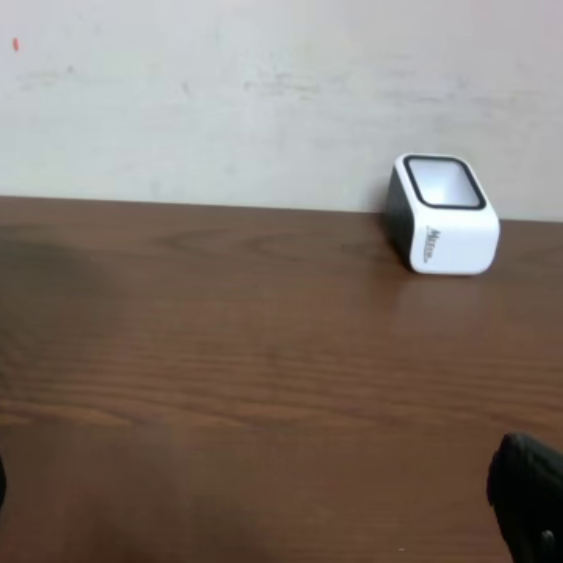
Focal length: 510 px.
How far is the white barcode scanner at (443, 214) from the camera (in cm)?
52.4
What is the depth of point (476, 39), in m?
0.52
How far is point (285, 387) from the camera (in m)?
0.35
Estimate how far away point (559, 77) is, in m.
0.55
